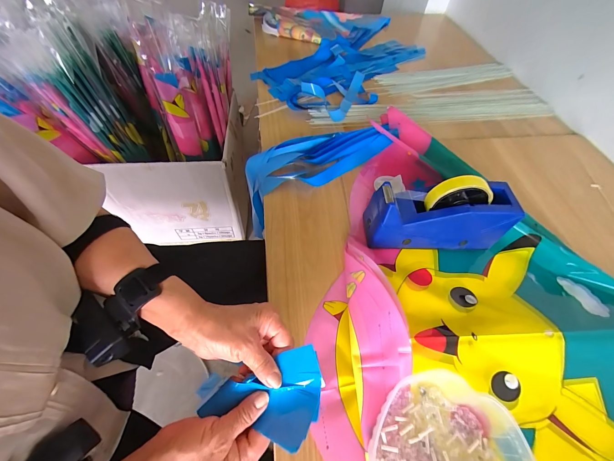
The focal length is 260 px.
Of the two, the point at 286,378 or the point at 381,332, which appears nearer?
the point at 286,378

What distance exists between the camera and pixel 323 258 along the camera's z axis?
420 millimetres

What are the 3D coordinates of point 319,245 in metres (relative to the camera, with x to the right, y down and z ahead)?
(0.021, 0.025, 0.435)

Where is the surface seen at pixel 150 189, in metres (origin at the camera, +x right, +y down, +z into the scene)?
(-0.422, -0.111, 0.712)

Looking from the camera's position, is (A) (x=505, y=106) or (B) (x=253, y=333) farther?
(A) (x=505, y=106)

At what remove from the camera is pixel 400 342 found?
324 mm

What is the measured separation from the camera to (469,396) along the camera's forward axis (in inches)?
11.29

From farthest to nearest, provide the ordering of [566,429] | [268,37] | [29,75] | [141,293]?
[268,37] > [29,75] > [566,429] > [141,293]

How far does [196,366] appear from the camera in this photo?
30.83 inches

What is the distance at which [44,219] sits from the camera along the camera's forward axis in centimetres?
22.2

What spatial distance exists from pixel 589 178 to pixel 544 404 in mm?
504

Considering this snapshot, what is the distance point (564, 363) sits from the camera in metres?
0.338

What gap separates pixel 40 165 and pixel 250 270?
0.268 meters

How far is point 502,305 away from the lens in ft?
1.250

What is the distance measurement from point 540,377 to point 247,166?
555 mm

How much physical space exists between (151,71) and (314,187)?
49.7 centimetres

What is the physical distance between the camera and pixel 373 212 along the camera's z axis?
0.405m

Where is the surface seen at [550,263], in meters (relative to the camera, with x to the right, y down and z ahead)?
(0.397, 0.054, 0.431)

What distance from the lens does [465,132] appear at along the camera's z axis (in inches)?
24.54

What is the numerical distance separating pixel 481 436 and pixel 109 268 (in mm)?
434

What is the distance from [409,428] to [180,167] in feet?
2.250

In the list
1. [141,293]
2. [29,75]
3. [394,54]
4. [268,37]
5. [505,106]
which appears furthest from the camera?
[268,37]
